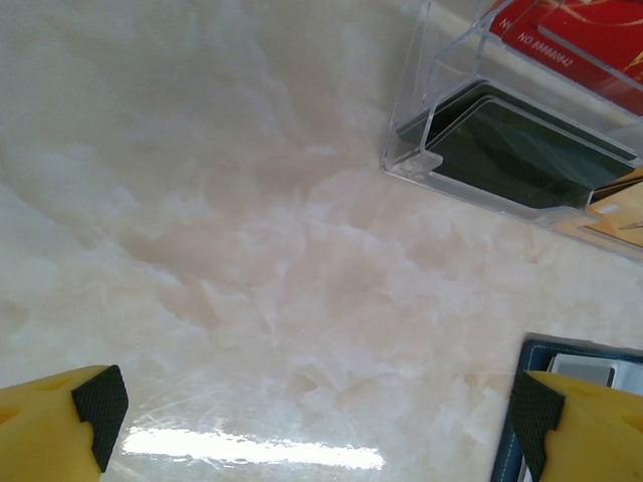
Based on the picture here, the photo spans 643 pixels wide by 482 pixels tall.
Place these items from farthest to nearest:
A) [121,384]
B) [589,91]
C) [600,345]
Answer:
[600,345], [589,91], [121,384]

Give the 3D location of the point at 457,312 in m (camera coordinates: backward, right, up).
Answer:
(-0.209, 0.076, -0.036)

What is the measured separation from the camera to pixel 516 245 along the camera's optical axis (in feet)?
0.716

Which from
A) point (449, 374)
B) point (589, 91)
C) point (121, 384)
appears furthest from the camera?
point (449, 374)

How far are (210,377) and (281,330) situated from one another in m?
0.036

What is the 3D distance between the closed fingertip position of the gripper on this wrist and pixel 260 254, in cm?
8.8

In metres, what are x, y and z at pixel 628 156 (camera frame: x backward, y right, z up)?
(-0.164, 0.131, 0.037)

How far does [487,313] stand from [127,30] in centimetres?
21.5

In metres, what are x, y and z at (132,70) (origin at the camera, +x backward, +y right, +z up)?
(-0.150, -0.070, 0.067)

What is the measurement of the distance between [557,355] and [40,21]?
288 millimetres

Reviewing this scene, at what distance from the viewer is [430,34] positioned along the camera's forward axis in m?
0.190

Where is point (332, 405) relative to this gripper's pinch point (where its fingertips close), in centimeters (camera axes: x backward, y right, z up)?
(-9.6, 0.7, -4.3)

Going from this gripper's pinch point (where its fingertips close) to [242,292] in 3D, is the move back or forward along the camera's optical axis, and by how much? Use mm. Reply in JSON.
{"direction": "forward", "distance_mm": 78}

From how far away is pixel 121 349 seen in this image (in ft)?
0.516

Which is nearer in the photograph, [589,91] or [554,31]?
[554,31]

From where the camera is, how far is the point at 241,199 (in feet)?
0.551

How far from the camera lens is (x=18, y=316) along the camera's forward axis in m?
0.145

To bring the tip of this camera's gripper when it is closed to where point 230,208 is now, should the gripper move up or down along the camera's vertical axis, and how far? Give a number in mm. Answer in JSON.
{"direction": "up", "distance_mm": 49}

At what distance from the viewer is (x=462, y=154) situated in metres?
0.170

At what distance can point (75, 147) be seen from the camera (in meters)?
0.146

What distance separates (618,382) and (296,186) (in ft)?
0.770

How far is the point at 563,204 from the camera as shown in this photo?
0.196m

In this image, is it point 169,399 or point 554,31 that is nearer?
point 554,31

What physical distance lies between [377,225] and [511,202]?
73 millimetres

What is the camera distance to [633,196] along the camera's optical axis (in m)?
0.188

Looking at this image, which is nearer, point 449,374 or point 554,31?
point 554,31

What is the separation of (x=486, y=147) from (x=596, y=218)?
0.297 ft
